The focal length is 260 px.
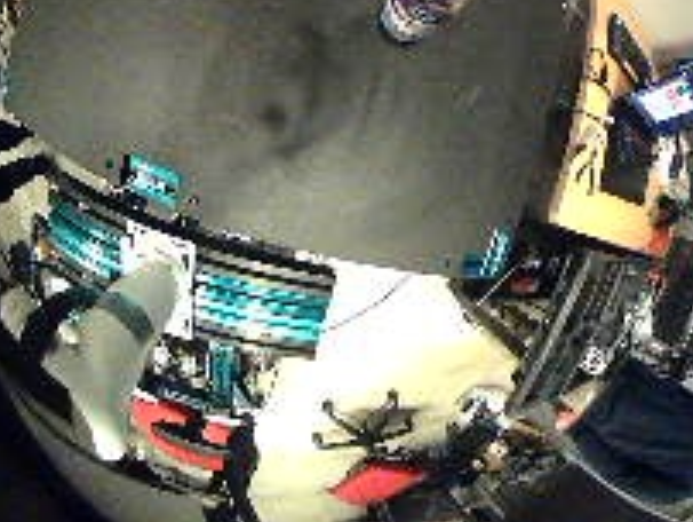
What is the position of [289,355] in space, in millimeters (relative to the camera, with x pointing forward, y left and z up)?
(533, 112, -186)

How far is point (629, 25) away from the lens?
0.762 ft

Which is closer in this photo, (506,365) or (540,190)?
(540,190)

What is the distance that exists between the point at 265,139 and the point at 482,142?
0.304 m

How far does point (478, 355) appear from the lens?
5.386ft

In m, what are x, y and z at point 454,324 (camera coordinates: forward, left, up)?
(1.493, -0.597, -0.399)

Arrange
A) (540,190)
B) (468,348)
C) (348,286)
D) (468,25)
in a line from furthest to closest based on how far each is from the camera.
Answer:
(468,348) → (348,286) → (540,190) → (468,25)

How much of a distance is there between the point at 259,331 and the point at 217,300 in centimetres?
9.2

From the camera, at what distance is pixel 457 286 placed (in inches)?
44.29

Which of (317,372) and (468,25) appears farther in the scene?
(317,372)

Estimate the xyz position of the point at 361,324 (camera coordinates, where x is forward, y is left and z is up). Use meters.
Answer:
(1.377, -0.069, -0.321)

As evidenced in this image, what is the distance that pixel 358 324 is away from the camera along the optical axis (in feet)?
4.509

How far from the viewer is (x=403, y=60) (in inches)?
10.41

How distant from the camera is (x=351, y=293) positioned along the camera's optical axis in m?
1.276

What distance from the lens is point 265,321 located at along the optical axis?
0.505 metres

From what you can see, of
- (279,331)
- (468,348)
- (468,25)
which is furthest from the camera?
(468,348)

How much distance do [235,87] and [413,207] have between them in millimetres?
278

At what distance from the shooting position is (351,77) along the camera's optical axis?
26.9cm

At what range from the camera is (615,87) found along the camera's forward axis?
31.7 centimetres

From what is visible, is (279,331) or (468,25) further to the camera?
(279,331)

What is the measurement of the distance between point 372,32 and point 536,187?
82.6 centimetres

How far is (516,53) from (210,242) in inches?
23.93

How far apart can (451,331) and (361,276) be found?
67.9 cm
